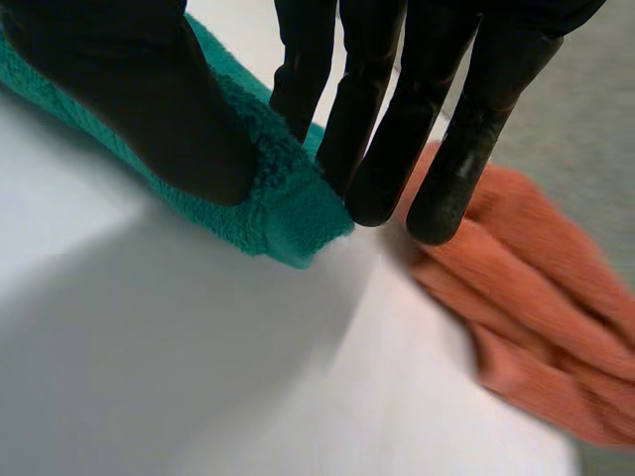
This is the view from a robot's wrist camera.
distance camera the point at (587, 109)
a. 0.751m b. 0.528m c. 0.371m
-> b
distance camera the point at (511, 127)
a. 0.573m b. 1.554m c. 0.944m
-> a
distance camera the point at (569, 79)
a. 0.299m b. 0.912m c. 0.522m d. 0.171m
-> c
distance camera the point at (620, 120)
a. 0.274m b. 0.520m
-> b
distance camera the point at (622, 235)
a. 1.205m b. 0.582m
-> b
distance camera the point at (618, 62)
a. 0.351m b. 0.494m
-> b
